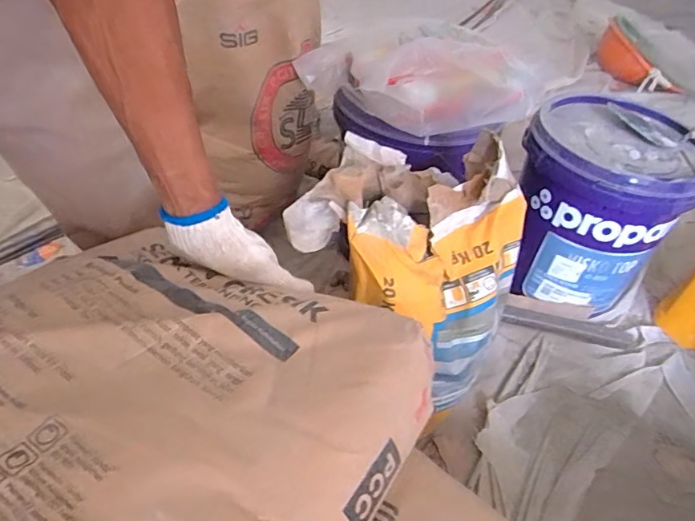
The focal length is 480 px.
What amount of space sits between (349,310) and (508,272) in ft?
1.129

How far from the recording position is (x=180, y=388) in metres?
0.344

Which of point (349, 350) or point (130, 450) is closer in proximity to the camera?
point (130, 450)

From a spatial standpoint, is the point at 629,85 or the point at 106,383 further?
the point at 629,85

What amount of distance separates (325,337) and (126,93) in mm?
233

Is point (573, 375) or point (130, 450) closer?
point (130, 450)

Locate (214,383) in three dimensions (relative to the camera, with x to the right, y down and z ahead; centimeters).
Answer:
(-9.4, 8.7, 34.7)

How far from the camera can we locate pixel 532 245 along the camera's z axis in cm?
88.1

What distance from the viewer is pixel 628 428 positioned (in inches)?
31.08

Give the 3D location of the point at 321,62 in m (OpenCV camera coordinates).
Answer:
(-0.040, -0.308, 0.754)

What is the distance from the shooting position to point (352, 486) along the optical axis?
1.041ft

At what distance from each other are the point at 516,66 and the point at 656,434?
663mm

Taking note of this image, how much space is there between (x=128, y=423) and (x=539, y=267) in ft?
2.514

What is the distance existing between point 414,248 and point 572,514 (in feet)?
1.485

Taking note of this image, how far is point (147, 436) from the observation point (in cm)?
31.3

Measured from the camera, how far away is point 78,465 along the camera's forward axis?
30.0 centimetres

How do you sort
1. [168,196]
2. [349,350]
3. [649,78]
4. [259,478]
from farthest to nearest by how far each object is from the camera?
[649,78], [168,196], [349,350], [259,478]

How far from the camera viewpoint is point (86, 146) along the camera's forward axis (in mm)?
459

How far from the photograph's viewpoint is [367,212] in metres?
0.581

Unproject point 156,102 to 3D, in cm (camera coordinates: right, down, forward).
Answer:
(-14.0, -11.7, 36.6)

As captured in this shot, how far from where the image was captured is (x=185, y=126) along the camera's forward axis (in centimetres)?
38.1

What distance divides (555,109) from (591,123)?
0.234 ft

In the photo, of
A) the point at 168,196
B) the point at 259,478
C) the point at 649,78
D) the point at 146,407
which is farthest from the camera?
the point at 649,78
